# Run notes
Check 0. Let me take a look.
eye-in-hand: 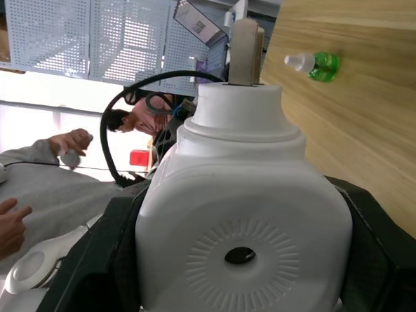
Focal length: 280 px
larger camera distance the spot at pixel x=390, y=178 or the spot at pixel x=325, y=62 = the spot at pixel x=325, y=62
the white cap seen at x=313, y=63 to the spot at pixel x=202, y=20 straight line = 81.9 centimetres
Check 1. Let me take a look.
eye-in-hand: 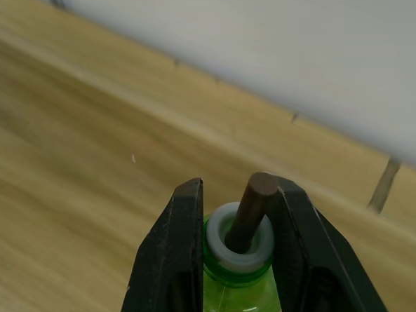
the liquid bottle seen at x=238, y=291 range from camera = 8.3 centimetres
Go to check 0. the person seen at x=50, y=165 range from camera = 87.0 centimetres
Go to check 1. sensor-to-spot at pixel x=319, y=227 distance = 6.8 centimetres
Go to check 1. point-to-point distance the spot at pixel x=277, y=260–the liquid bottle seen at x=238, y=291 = 1.7 centimetres
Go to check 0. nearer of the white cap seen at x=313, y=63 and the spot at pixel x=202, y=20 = the white cap seen at x=313, y=63
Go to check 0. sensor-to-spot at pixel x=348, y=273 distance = 7.2 centimetres
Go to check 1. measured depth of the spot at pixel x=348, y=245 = 6.5 centimetres
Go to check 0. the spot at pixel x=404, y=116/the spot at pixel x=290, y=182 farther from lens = the spot at pixel x=404, y=116
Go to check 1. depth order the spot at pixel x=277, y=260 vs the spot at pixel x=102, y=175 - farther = the spot at pixel x=102, y=175
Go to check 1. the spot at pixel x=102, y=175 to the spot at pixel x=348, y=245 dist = 18.3 centimetres
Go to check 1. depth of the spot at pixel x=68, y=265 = 17.6 centimetres
